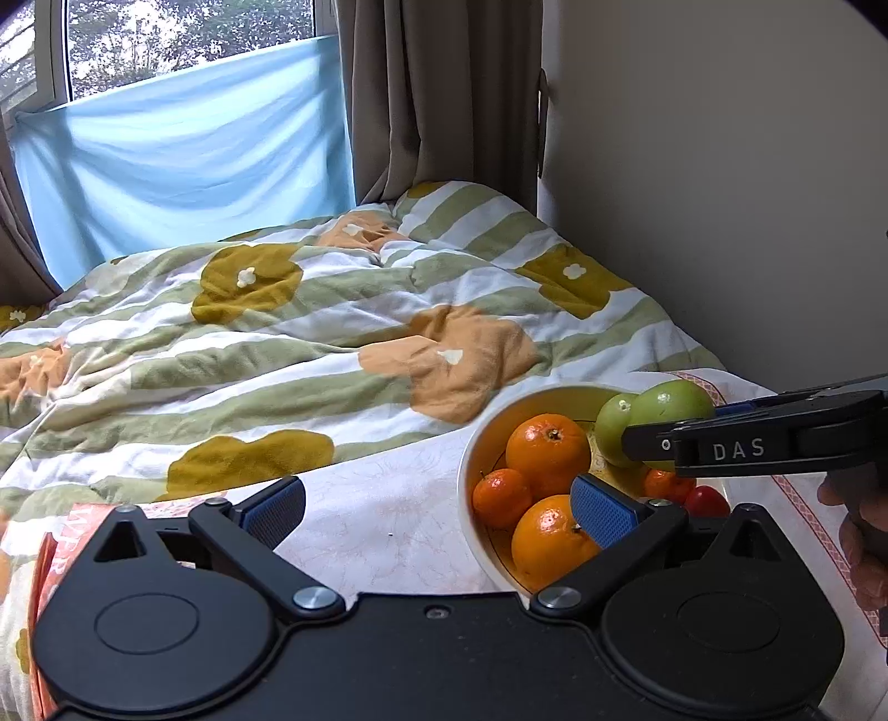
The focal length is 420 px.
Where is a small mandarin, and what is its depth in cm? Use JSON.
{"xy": [499, 496], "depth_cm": 24.4}
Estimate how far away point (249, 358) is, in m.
0.658
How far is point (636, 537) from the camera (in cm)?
7.9
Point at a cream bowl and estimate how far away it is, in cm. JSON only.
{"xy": [472, 460], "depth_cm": 27.0}
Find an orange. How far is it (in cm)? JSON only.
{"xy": [549, 541], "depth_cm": 20.6}
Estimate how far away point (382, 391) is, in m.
0.598
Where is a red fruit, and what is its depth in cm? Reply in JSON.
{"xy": [705, 502], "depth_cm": 22.4}
